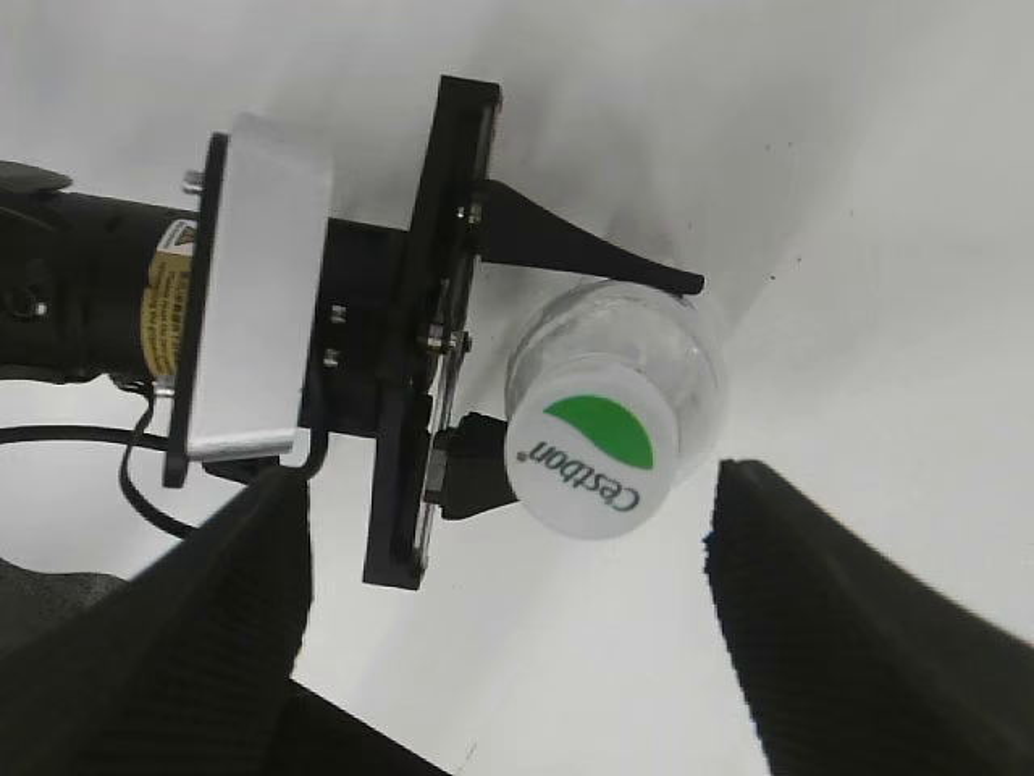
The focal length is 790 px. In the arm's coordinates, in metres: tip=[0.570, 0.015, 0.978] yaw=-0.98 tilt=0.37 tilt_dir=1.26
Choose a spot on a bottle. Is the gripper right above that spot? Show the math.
Bottle: pixel (616, 375)
Where the gripper would land: (542, 476)
Gap right in the image ≈ 0.013 m
Gap up in the image ≈ 0.019 m
Image right, in the arm's axes = (cos(yaw), sin(yaw)) = (cos(-0.98), sin(-0.98)) = (0.557, -0.830)
Image up, in the arm's axes = (-sin(yaw), cos(yaw)) = (0.830, 0.557)
Move = gap right × image right + gap up × image up = 0.013 × (0.557, -0.830) + 0.019 × (0.830, 0.557) = (0.023, 0.000) m
New position = tip + move = (0.570, 0.015) + (0.023, 0.000) = (0.593, 0.015) m
Length of the move = √(0.023² + 0.000²) = 0.023 m
Lined up (within 0.02 m)? 0.023 ≥ 0.02, so no
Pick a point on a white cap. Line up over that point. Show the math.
White cap: pixel (593, 432)
Where the gripper would land: (542, 476)
Gap right in the image ≈ 0.010 m
Gap up in the image ≈ 0.009 m
Image right, in the arm's axes = (cos(yaw), sin(yaw)) = (cos(-0.98), sin(-0.98)) = (0.557, -0.830)
Image up, in the arm's axes = (-sin(yaw), cos(yaw)) = (0.830, 0.557)
Move = gap right × image right + gap up × image up = 0.010 × (0.557, -0.830) + 0.009 × (0.830, 0.557) = (0.013, -0.003) m
New position = tip + move = (0.570, 0.015) + (0.013, -0.003) = (0.583, 0.012) m
Length of the move = √(0.013² + (-0.003)²) = 0.013 m
Lined up before the move (within 0.02 m)? 0.013 < 0.02, so yes
